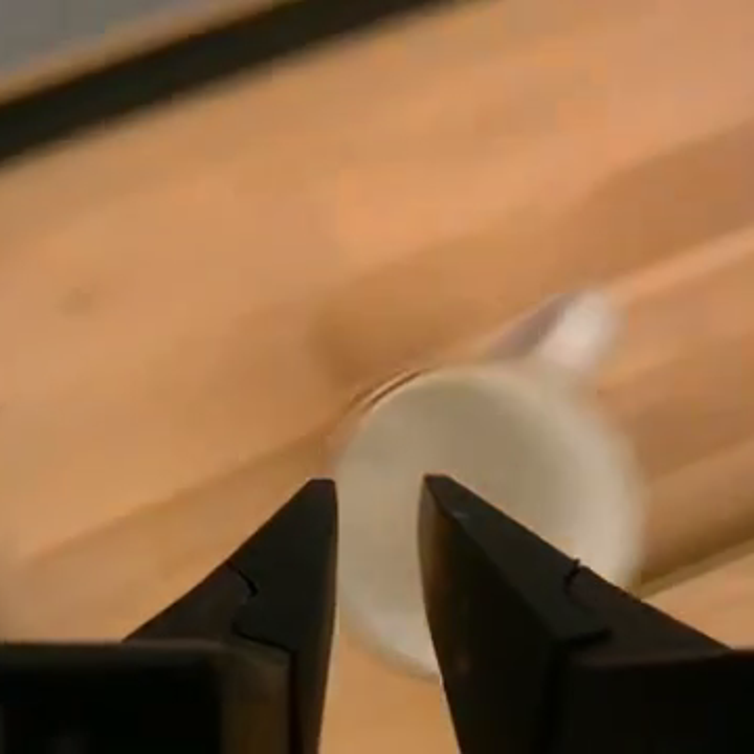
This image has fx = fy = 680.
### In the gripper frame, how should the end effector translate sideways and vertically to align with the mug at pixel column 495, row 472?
Right: 39 millimetres / down: 30 millimetres.

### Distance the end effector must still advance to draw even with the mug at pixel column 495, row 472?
~69 millimetres.

